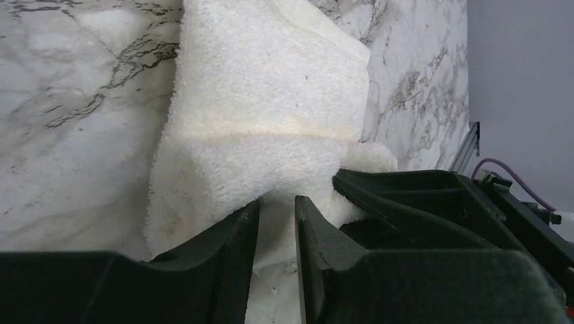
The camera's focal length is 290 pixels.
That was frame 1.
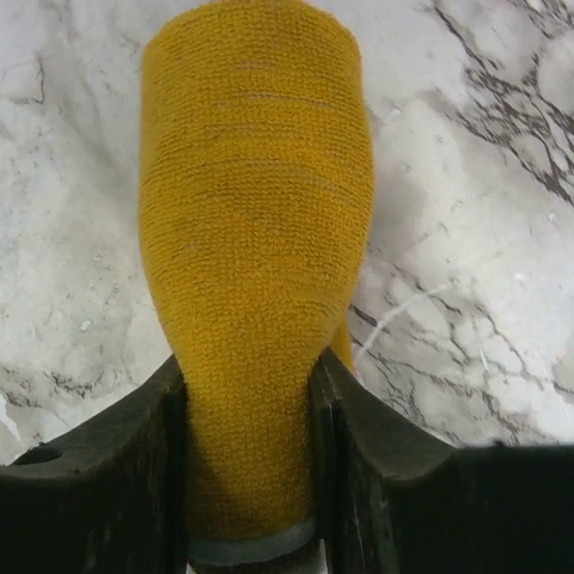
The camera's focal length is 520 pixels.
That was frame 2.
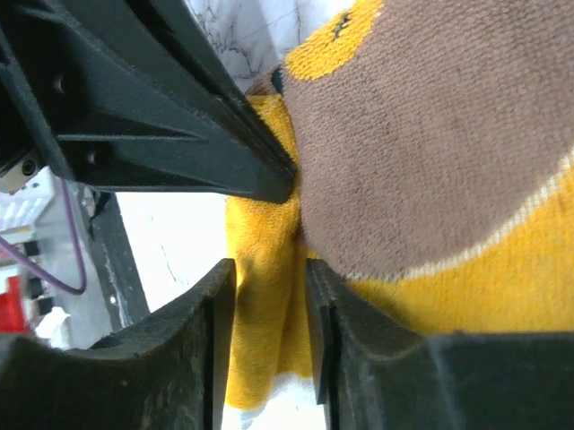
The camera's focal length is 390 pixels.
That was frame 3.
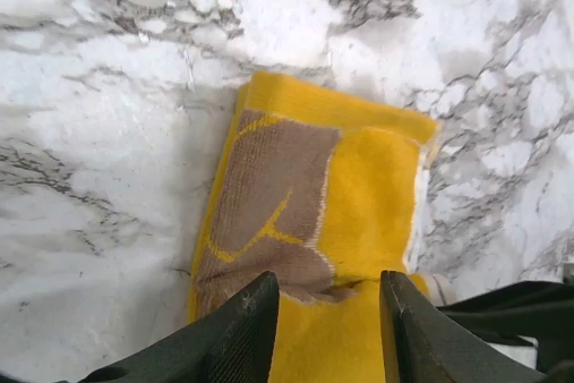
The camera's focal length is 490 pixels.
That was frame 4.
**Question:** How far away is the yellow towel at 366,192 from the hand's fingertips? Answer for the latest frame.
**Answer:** 9.6 centimetres

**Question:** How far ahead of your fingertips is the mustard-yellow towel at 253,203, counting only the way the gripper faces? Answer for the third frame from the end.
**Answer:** 0.5 centimetres

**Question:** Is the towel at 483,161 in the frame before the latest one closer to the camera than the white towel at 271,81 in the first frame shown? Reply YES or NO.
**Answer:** YES

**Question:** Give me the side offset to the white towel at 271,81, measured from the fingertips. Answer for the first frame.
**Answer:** 0.2 centimetres to the left

